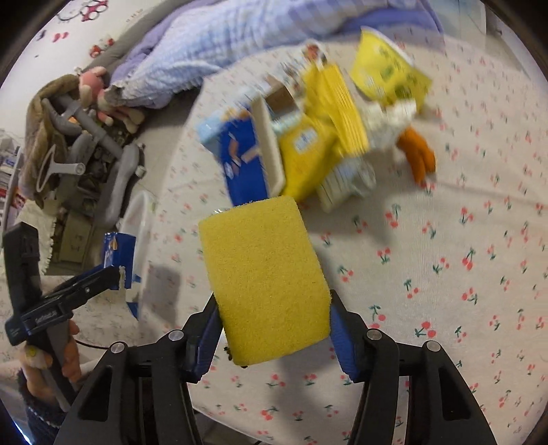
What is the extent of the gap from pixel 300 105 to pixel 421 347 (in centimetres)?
25.9

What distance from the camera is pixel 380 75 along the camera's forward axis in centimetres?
14.0

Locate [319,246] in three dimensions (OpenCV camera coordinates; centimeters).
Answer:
(3.6, 0.5, 17.0)

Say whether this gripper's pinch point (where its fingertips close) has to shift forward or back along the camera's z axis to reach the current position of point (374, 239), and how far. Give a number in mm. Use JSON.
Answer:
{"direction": "forward", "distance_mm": 22}

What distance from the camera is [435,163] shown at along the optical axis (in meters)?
0.125

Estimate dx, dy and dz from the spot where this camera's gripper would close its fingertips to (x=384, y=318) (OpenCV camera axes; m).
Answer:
(0.080, 0.021, 0.005)

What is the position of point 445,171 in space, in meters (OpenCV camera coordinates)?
(0.148, -0.060, 0.133)

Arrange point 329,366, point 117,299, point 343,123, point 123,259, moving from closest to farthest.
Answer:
point 343,123, point 329,366, point 123,259, point 117,299

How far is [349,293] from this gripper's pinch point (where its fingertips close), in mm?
59

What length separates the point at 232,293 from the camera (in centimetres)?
10.3

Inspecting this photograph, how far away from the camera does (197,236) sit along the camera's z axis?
0.232m

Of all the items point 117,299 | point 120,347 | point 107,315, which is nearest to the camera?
point 120,347

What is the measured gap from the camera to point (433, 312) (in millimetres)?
118

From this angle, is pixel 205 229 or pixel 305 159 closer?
pixel 205 229

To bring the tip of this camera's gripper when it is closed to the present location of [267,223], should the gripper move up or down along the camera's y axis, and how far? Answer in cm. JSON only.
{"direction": "up", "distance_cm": 4.6}

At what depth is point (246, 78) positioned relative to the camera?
28.2 centimetres

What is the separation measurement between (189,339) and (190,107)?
1.303 m

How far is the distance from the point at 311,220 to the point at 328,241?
0.97 inches

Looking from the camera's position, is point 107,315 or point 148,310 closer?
point 148,310

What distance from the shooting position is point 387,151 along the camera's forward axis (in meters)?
0.160

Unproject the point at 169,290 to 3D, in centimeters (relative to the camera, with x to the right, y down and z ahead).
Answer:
(-13.3, 6.2, 23.4)

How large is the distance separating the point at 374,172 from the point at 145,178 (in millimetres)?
1184

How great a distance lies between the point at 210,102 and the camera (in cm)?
31.8

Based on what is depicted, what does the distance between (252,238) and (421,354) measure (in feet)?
0.326

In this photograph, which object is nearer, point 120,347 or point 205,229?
point 120,347

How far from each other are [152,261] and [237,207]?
9.08 inches

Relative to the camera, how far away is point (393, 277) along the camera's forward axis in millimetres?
139
